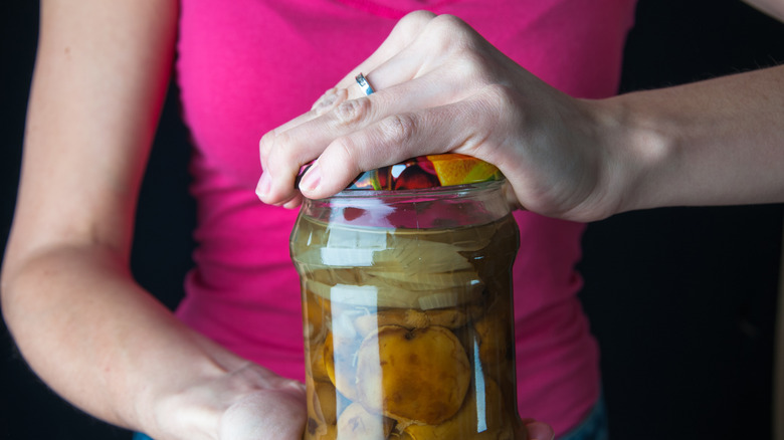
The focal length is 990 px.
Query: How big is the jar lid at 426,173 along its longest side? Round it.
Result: Approx. 0.08 m
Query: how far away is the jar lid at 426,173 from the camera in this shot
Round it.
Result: Approx. 0.40 m
